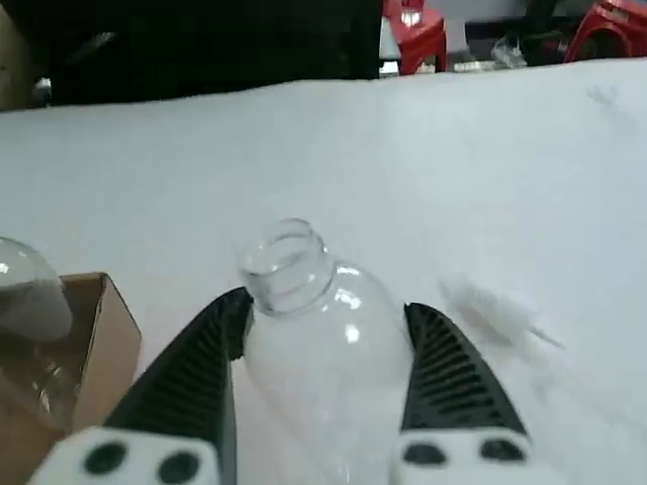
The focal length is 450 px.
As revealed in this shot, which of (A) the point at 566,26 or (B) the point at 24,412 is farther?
(A) the point at 566,26

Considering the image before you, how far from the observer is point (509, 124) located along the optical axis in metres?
0.39

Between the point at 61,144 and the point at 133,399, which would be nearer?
the point at 133,399

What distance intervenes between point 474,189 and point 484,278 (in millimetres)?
83

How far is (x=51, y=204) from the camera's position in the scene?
0.34 m

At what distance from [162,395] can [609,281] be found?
0.28 meters

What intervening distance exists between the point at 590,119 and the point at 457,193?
0.522ft

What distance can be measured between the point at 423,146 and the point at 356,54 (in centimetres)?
20.5

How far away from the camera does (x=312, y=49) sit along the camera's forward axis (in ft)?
1.72

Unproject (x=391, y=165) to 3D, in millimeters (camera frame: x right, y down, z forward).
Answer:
(47, -62, 361)

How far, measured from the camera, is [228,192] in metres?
0.34

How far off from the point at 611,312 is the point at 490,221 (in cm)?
9.2

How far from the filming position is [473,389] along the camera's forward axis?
93mm

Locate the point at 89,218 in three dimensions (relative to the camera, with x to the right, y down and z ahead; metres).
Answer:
(-0.174, -0.017, 0.329)

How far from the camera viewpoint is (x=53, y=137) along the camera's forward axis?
1.294ft

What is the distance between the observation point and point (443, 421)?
84 millimetres

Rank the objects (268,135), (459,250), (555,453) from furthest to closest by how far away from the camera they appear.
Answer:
(268,135) > (459,250) > (555,453)

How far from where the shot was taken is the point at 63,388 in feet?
0.78

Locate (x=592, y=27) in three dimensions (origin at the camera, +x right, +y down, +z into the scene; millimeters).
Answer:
(690, -570, 1206)

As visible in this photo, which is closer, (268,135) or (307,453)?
(307,453)

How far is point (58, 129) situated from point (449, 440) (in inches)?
17.19

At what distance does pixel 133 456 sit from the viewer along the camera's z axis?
0.07m

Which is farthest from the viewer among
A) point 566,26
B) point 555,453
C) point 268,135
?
point 566,26
